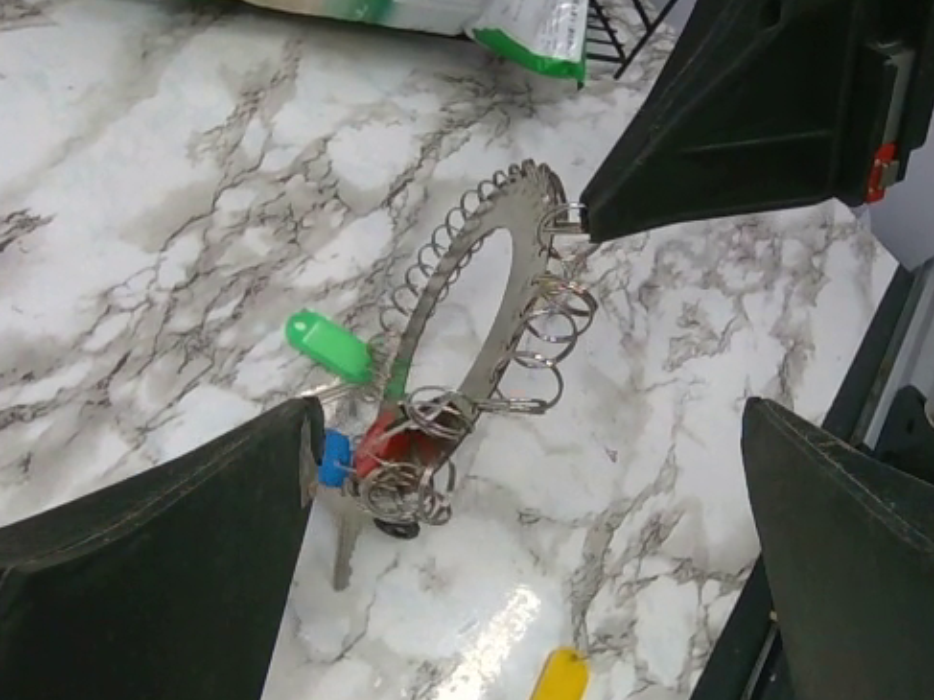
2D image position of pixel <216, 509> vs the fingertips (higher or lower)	lower
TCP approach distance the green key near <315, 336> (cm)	14.5
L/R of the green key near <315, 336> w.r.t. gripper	left
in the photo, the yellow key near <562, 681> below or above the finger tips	below
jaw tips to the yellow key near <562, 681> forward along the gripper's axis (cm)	1.3
